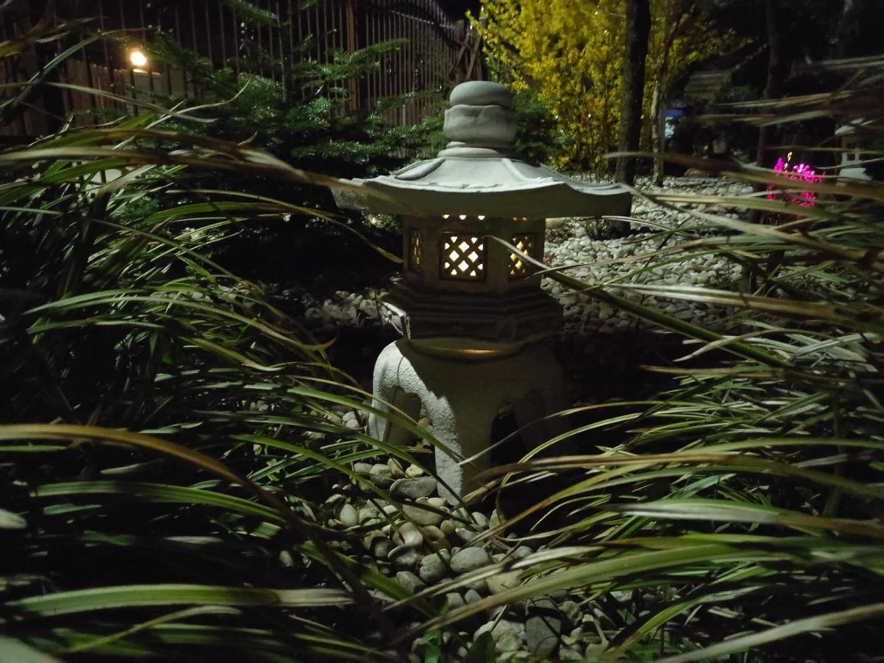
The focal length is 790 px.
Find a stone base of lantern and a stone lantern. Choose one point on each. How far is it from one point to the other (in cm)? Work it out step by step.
Stone base of lantern: at (466, 402), depth: about 120.8 cm
Stone lantern: at (473, 283), depth: about 121.3 cm
Difference in the image plane: about 18.3 cm
Depth difference = 121.3 - 120.8 = 0.5 cm
Total distance = sqrt(difference in the image plane^2 + depth difference^2) = sqrt(18.3^2 + 0.5^2) = 18.3 cm
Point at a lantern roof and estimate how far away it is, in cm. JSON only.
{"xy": [482, 170], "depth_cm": 116.3}
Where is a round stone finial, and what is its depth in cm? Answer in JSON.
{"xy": [481, 114], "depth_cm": 120.1}
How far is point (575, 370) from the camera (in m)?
1.638
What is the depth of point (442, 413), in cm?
121.2
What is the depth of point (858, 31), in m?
2.838
